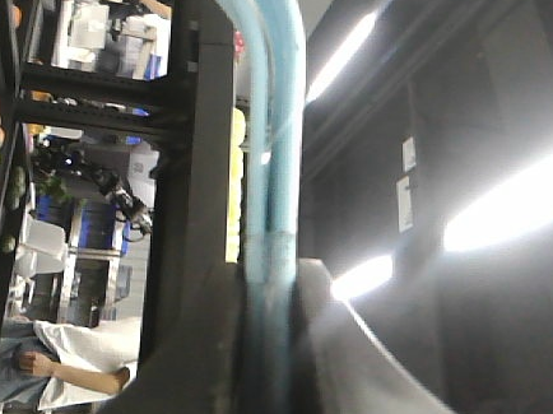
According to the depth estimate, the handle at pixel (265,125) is 11.5cm from the camera.
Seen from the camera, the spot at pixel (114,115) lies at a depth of 191.9cm.
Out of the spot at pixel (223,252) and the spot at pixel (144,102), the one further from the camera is the spot at pixel (144,102).
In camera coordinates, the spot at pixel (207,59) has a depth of 167.4cm.
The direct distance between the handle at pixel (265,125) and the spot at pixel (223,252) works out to 142.4cm.
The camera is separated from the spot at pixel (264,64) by 12.0cm.
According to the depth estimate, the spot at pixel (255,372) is 9.9cm from the camera.
